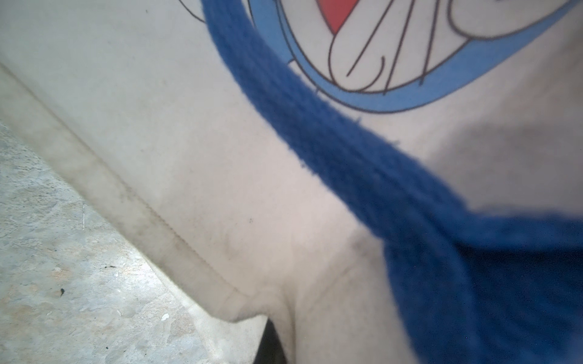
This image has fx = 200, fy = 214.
Operator: Nearer to camera: the point at 146,80, or the point at 59,274? Answer in a sentence.
Robot: Between the point at 146,80 and the point at 59,274, the one that comes first in depth is the point at 146,80.
Operator: camera to the point at 112,340 distance pls
[inches] Tell me briefly.
Robot: The scene depth at the point at 112,340 is 8.7 inches.
Operator: how far is the point at 129,325 from the point at 127,313 in real life
[inches] Answer in a sentence.
Robot: A straight line from the point at 127,313 to the point at 129,325 would be 0.6 inches long.
